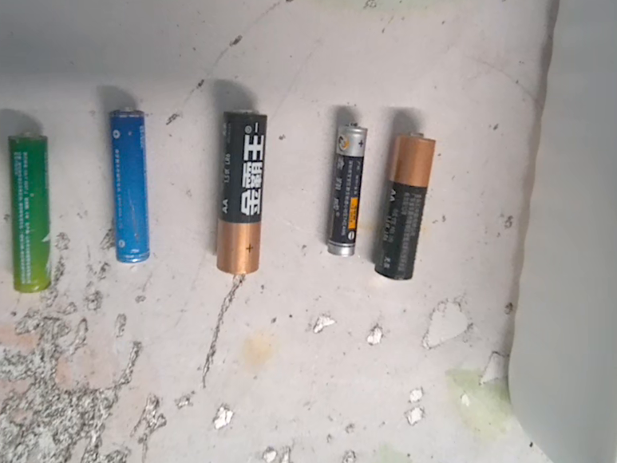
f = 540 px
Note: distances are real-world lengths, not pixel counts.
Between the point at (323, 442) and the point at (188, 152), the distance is 11.9 centimetres.
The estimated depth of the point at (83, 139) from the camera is 15.9 centimetres.
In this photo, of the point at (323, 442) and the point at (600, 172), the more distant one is the point at (323, 442).
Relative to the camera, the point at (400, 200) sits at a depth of 18.9 centimetres.
